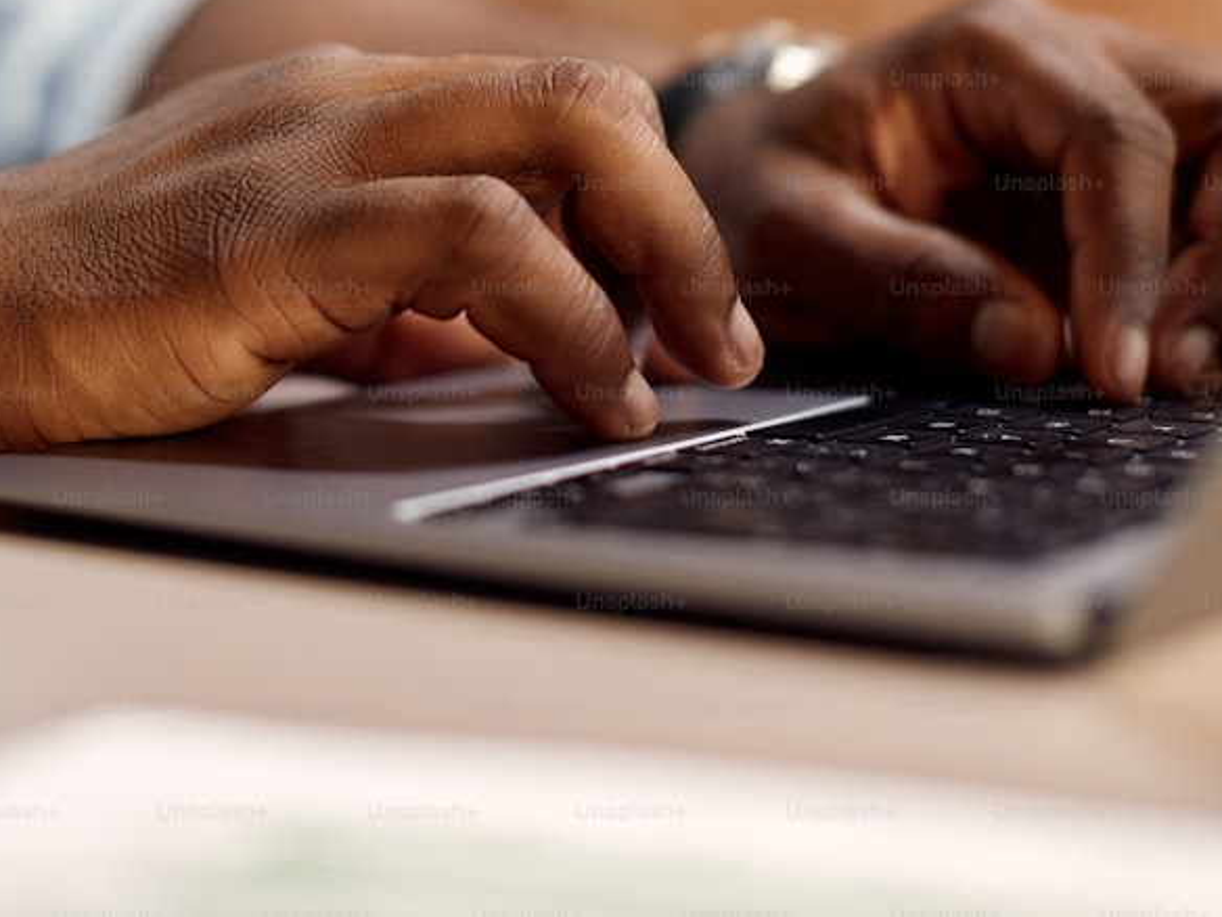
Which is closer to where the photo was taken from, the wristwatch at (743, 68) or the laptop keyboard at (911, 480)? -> The laptop keyboard
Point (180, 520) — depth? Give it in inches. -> 17.5 in
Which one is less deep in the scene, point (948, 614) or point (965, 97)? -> Point (948, 614)
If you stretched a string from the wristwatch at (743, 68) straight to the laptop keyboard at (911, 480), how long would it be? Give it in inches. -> 11.9 in
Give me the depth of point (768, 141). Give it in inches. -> 27.1 in
